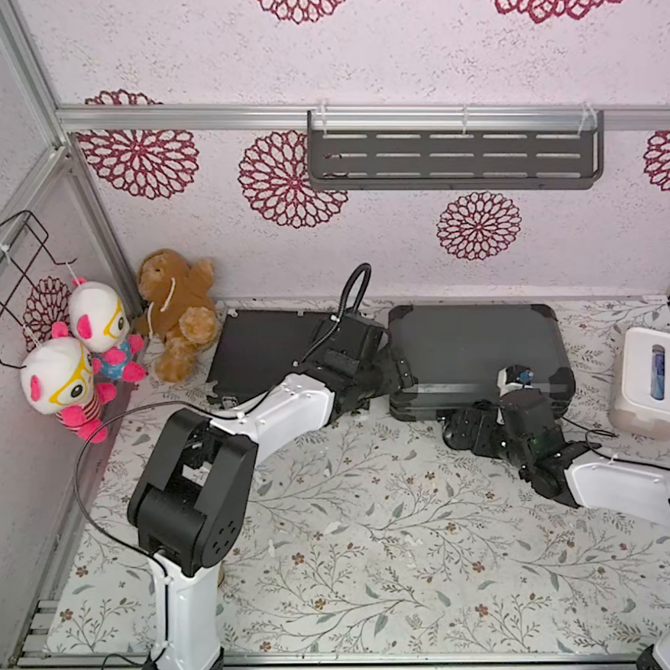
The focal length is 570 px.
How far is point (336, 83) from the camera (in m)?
0.922
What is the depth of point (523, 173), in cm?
96.0
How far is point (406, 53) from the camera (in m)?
0.888
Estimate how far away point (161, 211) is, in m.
1.109
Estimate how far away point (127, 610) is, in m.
0.833
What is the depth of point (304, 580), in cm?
86.5
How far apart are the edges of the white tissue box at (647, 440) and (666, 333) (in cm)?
20.9
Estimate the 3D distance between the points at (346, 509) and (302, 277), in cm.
54.0
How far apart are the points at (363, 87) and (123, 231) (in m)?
0.564
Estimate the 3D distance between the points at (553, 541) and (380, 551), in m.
0.276
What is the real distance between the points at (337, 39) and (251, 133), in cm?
22.0
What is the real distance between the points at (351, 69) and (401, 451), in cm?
63.9
